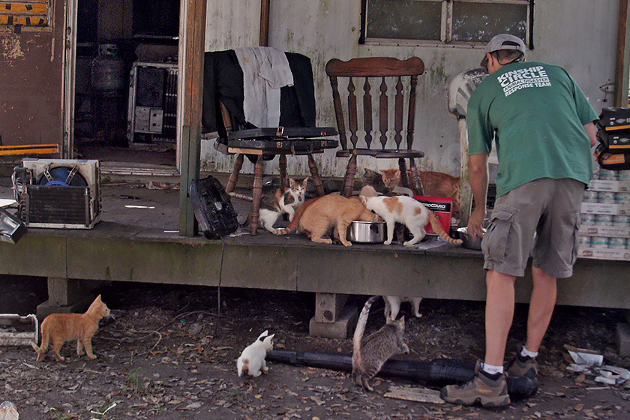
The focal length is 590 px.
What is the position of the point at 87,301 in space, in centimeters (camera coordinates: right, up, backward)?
(-153, -61, -394)

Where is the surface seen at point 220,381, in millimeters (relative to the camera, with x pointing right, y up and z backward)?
(-491, -887, -3041)

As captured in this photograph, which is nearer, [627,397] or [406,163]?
[627,397]

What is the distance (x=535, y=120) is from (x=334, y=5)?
3564 millimetres

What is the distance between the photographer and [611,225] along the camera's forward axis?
323 cm

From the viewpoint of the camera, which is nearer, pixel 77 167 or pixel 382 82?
pixel 77 167

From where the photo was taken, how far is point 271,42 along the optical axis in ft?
19.1

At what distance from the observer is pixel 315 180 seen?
4363mm

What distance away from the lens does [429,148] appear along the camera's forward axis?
5871 mm

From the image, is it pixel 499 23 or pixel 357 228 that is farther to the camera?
pixel 499 23

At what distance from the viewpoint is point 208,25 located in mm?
5820

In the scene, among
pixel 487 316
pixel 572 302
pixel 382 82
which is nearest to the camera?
pixel 487 316

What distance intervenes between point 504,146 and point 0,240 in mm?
2870

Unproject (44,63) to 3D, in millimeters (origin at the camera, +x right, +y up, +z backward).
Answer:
(-2732, 1481, -5938)

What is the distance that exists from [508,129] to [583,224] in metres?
0.93

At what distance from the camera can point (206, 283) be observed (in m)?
3.58

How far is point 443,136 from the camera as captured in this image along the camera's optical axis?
586 cm

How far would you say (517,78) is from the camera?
270 centimetres

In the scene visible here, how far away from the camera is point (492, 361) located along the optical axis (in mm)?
2705

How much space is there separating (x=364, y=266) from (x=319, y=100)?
9.34 ft

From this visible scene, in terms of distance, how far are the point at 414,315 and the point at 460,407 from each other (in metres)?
1.16

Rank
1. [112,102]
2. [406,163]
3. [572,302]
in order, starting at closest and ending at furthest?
[572,302] → [406,163] → [112,102]

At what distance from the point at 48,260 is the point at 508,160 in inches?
108
